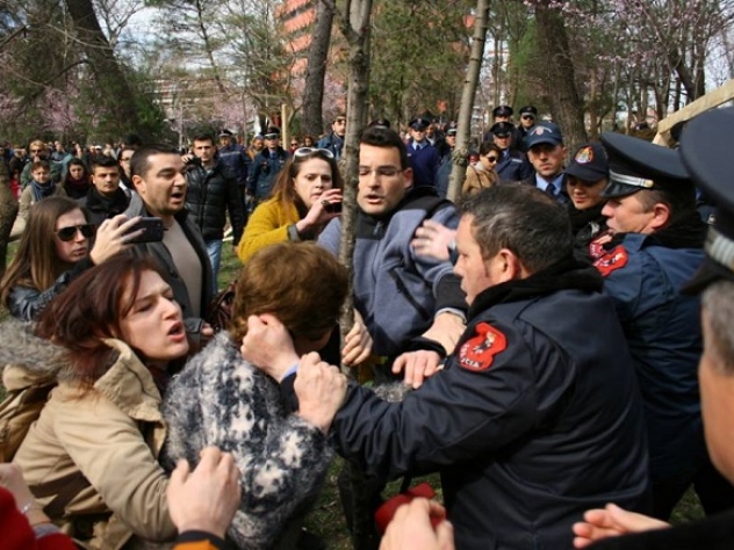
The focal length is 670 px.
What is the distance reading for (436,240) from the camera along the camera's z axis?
2930mm

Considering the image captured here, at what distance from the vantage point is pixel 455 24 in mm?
21574

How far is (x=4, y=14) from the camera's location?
13425 mm

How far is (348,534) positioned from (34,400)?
2.00 metres

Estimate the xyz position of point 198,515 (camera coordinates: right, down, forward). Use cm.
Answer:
(-38, 55, 152)

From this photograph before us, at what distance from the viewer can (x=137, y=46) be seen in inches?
605

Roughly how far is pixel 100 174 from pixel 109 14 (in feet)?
36.2

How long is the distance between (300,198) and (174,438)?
2.54 metres

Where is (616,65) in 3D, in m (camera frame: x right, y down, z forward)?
(7.87, -6.62, 21.39)

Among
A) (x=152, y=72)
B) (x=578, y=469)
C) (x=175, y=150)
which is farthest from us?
(x=152, y=72)

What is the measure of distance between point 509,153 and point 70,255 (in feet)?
22.8

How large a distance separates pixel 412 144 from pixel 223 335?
31.8 feet

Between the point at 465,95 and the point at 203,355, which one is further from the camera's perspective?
the point at 465,95

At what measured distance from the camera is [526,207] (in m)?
1.91

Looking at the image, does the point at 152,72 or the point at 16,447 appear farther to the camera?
the point at 152,72

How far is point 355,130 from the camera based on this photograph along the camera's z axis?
267cm

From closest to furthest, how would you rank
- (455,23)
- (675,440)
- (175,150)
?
(675,440), (175,150), (455,23)

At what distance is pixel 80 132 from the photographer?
117 ft

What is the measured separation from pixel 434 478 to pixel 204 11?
37.7 meters

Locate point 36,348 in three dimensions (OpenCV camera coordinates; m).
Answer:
(-0.99, 0.22, 2.00)

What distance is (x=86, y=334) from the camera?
2.07m

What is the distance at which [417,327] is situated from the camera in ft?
9.91

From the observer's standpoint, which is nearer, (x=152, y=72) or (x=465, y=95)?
(x=465, y=95)
